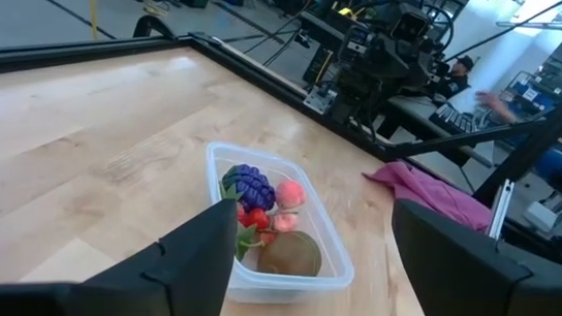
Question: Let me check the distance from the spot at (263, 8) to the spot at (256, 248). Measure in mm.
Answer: 4904

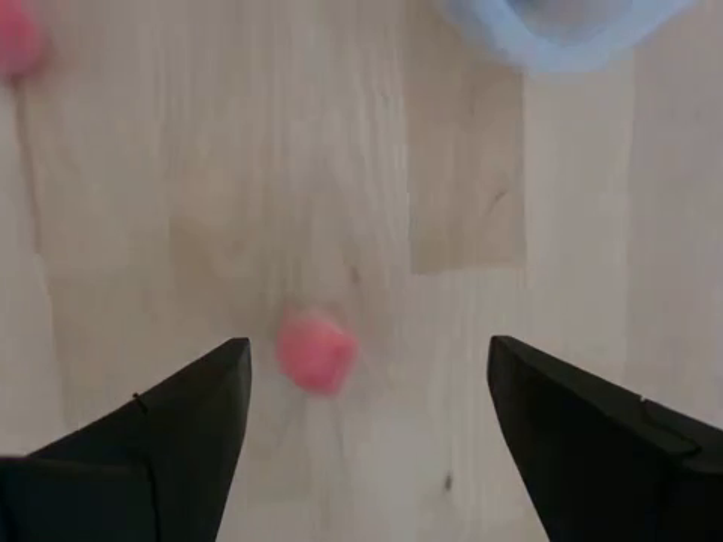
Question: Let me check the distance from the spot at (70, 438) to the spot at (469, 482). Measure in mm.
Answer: 193

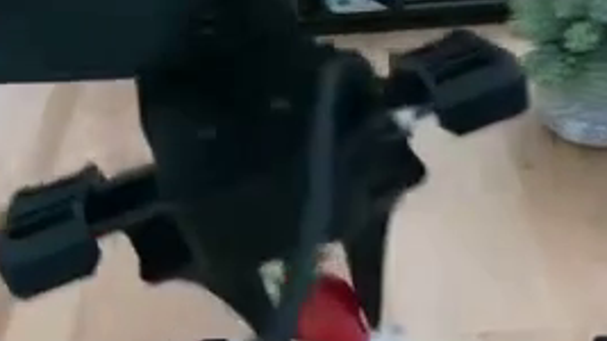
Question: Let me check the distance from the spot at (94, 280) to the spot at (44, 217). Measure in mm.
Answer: 242

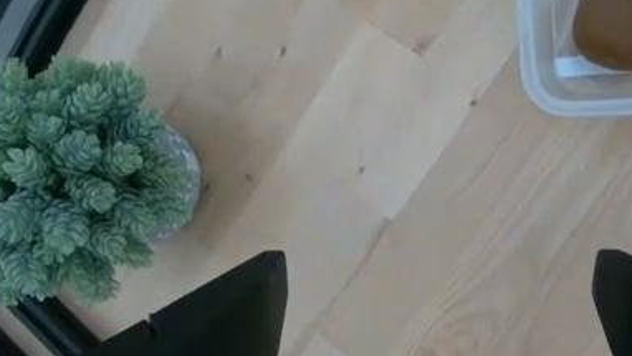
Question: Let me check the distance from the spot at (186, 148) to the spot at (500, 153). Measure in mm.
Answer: 211

